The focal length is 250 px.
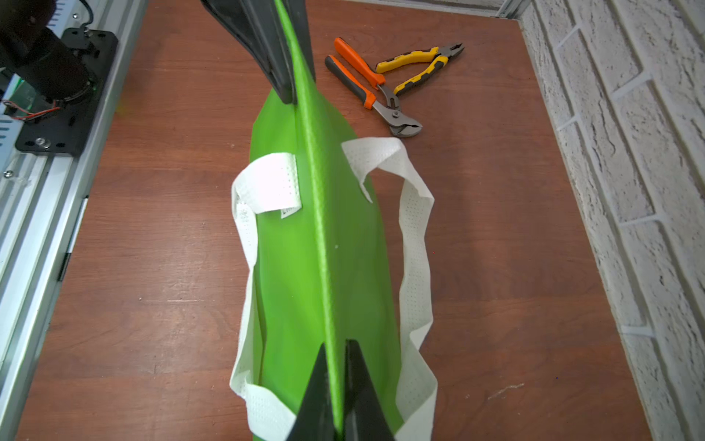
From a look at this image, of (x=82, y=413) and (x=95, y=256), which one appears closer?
(x=82, y=413)

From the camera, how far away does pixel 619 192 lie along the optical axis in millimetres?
359

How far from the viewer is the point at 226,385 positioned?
0.270m

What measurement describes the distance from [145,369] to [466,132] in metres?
0.519

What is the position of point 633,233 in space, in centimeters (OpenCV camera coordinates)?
(40.7, 2.2, 34.2)

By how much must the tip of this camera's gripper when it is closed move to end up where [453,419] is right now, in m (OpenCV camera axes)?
(0.130, 0.166, 0.188)

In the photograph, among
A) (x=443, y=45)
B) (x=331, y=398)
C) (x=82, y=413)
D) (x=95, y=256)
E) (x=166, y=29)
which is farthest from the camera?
(x=443, y=45)

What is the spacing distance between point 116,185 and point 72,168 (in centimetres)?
5.7

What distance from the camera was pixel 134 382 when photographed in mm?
264

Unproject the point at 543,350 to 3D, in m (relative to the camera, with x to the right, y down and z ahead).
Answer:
(0.262, 0.160, 0.316)

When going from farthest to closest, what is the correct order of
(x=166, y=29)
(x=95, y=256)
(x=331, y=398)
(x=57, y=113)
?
(x=166, y=29) > (x=57, y=113) > (x=95, y=256) > (x=331, y=398)

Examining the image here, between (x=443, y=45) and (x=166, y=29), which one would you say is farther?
(x=443, y=45)

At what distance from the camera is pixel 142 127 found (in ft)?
1.122

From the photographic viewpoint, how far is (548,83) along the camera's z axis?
47.0 centimetres

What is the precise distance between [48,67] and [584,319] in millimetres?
740

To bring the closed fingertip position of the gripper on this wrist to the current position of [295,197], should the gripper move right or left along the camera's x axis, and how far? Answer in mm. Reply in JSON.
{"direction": "left", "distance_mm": 20}

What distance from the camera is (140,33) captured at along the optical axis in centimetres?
38.4

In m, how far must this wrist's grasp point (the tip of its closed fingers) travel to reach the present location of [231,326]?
0.239

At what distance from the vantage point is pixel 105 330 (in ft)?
0.896

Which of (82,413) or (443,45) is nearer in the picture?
(82,413)

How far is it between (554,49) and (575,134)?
6.57 inches

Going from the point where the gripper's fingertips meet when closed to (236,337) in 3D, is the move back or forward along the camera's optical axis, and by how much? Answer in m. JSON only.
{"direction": "forward", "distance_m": 0.189}

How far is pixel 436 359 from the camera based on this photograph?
298 millimetres

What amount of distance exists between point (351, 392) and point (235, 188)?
0.388 ft

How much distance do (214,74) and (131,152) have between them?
15.9 cm

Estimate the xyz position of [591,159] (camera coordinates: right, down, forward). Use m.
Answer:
(0.403, -0.086, 0.396)

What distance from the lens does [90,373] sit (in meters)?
0.262
